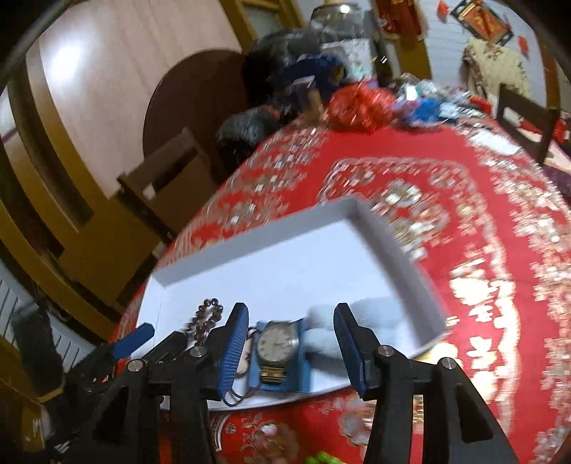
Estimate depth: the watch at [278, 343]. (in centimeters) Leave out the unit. 16.7
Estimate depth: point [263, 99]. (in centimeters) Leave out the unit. 113.7
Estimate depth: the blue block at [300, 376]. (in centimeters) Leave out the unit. 14.8
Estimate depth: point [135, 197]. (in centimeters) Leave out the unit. 61.5
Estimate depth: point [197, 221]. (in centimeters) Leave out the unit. 44.5
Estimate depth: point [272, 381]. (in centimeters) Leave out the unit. 15.3
